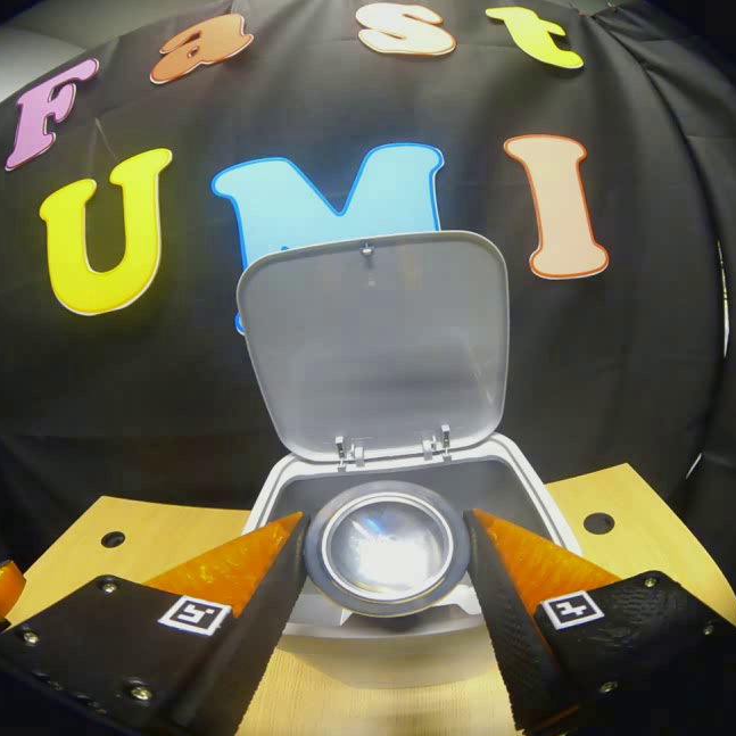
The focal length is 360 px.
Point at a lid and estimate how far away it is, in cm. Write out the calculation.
Position in the image: (373, 312)
Edge pixels: (251, 361), (507, 332)
Size in the image = √((507 − 251)² + (361 − 332)²) = 258 px
True size ≈ 19.9 cm
Distance from the camera = focal length × true size / size in the image = 360 × 19.9 / 258 = 27.8 cm
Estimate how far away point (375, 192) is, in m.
0.465
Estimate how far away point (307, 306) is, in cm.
25.2
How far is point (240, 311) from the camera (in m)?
0.249
